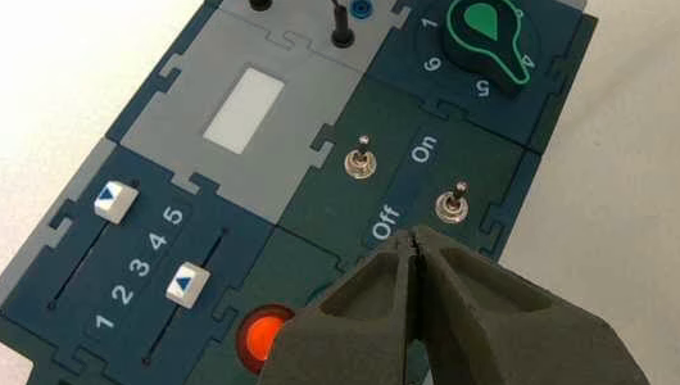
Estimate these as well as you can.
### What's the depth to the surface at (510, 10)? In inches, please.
~11.8 inches

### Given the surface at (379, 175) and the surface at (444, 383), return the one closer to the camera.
the surface at (444, 383)

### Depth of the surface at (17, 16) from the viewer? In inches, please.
~17.1 inches

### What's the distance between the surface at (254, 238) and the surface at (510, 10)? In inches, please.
~7.3 inches

